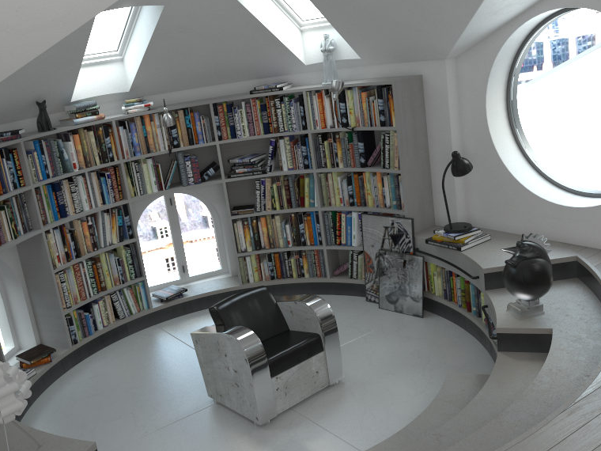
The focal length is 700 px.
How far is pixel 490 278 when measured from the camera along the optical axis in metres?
5.27

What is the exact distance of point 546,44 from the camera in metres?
33.5

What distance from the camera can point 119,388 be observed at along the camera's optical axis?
223 inches

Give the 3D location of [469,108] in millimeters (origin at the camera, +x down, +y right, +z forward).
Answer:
(-989, 1419, 5953)

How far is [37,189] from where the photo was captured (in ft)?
19.4

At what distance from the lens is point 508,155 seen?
5884 mm

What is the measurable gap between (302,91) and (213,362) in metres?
2.73

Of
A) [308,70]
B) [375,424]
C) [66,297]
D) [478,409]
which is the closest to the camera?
[478,409]

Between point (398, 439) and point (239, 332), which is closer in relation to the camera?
point (398, 439)

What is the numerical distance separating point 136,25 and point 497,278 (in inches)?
145

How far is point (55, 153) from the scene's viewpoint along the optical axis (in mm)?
5981

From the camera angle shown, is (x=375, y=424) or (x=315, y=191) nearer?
(x=375, y=424)

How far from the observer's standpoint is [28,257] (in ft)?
19.7

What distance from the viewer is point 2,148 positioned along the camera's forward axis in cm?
563

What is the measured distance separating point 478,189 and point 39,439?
4.06 m

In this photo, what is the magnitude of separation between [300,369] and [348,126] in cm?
245

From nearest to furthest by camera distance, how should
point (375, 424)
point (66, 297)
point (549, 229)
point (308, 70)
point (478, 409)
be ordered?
point (478, 409), point (375, 424), point (549, 229), point (66, 297), point (308, 70)

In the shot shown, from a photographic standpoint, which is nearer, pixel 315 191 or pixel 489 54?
pixel 489 54

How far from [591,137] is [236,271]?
19.6 m

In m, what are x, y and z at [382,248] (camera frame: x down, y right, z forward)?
(0.21, 0.75, 6.47)

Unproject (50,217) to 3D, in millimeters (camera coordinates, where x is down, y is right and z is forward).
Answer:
(-72, -2173, 6010)

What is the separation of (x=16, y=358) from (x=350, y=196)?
3305 millimetres

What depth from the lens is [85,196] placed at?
628cm
